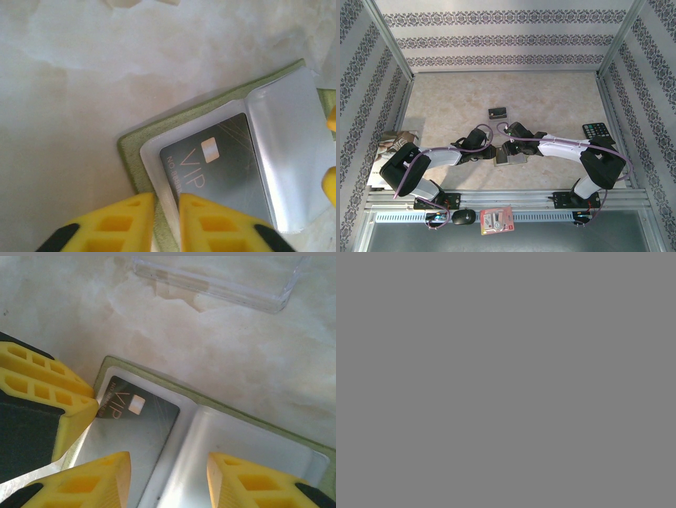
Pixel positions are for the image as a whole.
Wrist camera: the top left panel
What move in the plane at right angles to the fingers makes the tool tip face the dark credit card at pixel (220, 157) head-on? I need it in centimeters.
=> right by 2.8; up by 1.1
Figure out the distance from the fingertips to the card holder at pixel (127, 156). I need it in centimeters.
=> 2.8
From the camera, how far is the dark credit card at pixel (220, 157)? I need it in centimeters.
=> 10.7
